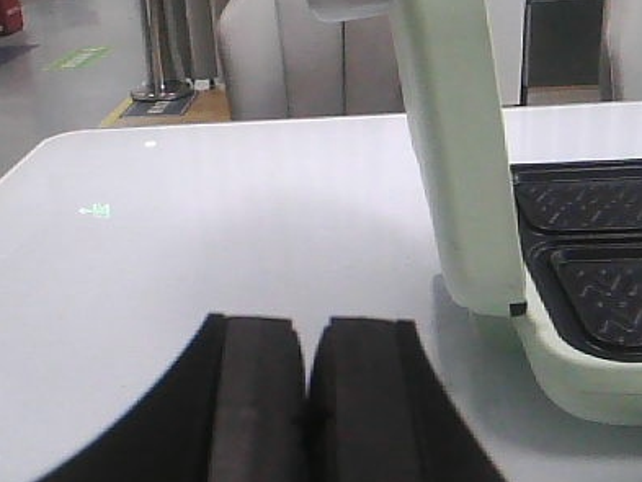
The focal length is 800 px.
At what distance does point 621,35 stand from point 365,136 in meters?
0.556

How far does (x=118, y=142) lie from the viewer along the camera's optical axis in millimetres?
882

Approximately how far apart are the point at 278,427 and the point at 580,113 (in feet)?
2.805

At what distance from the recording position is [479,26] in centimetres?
29.3

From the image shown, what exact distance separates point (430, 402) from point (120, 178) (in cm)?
71.2

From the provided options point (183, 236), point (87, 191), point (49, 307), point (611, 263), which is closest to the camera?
point (611, 263)

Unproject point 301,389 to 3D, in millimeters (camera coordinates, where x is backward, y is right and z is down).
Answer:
(-101, -2, 18)

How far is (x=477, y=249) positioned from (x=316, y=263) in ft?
0.874

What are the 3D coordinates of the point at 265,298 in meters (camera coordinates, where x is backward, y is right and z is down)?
(-0.547, -0.038, 0.039)

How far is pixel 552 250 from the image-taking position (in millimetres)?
461

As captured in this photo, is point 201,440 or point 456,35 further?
point 456,35

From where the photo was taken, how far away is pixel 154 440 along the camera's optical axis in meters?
0.085

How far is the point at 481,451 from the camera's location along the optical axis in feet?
0.291

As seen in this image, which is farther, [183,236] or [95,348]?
[183,236]

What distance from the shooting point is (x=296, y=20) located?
5.116 feet

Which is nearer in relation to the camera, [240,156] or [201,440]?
[201,440]

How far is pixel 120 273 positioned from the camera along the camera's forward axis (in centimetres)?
59.0

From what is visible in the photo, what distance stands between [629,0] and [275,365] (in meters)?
1.252

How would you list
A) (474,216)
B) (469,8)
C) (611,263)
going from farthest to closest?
(611,263) → (474,216) → (469,8)

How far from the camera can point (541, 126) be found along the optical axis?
2.782ft

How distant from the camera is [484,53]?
296 mm

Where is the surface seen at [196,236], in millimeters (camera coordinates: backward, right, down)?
(-642, -99, -4)
